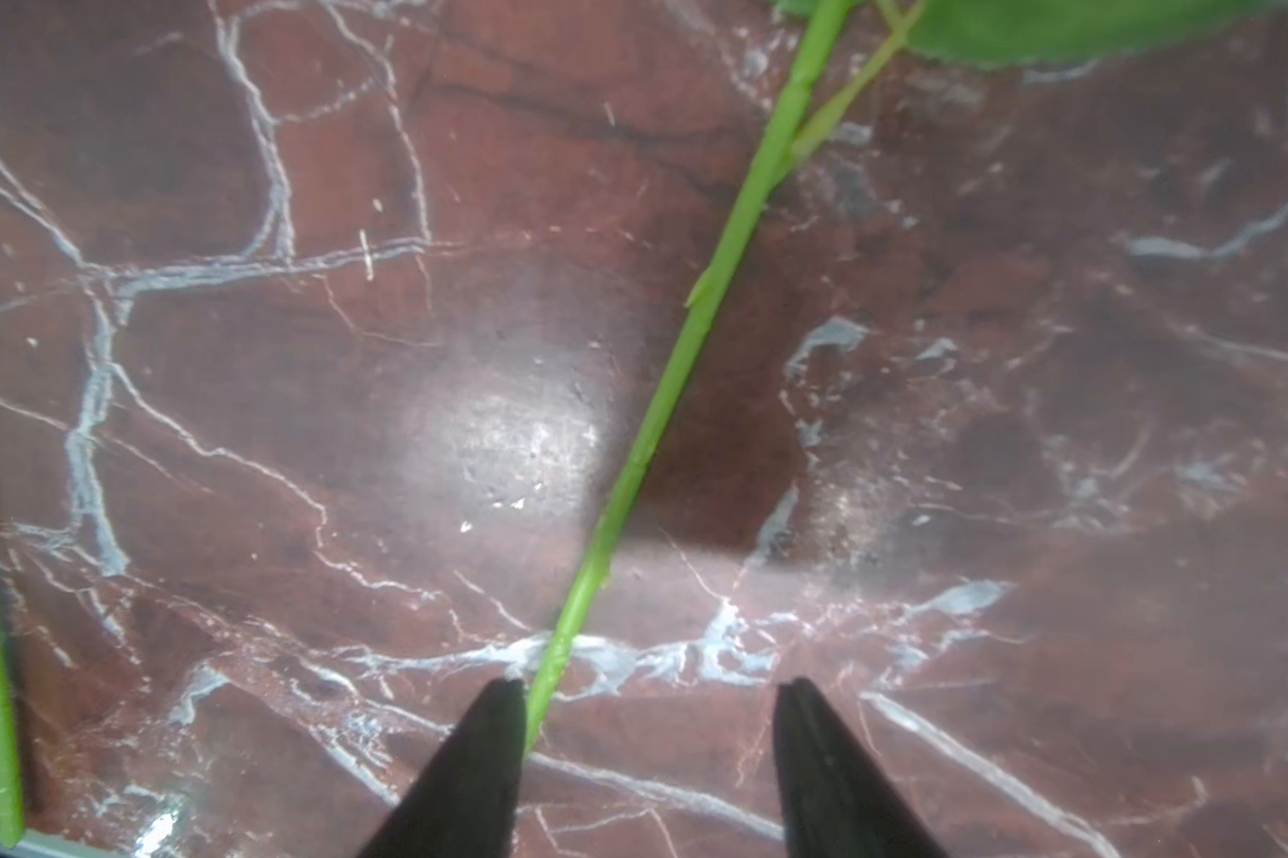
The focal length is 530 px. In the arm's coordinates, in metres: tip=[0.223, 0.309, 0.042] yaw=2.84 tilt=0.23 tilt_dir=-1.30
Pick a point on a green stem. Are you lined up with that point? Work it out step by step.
Green stem: at (546, 682)
Going straight down, the gripper lands at: (665, 590)
Error right in the image ≈ -0.029 m
Error up in the image ≈ -0.025 m
Image right, in the arm's axes = (cos(yaw), sin(yaw)) = (cos(2.84), sin(2.84)) = (-0.955, 0.297)
Image up, in the arm's axes = (-sin(yaw), cos(yaw)) = (-0.297, -0.955)
Move = error right · image right + error up · image up = -0.029 · (-0.955, 0.297) + (-0.025) · (-0.297, -0.955) = (0.035, 0.015) m
Goal = tip + move = (0.223, 0.309) + (0.035, 0.015) = (0.258, 0.324) m
Length of the move = √(0.035² + 0.015²) = 0.038 m
Lined up (within 0.02 m)? 0.038 ≥ 0.02, so no
